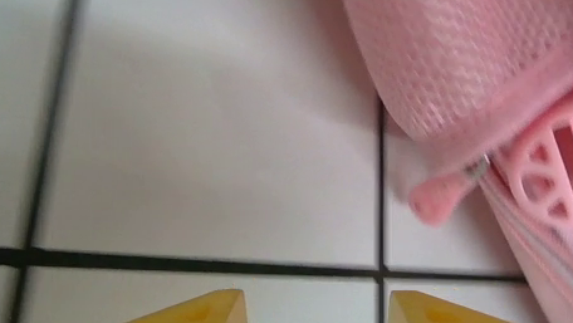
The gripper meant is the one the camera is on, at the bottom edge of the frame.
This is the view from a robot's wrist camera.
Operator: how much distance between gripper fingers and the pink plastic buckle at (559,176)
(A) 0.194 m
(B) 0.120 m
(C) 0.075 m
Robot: C
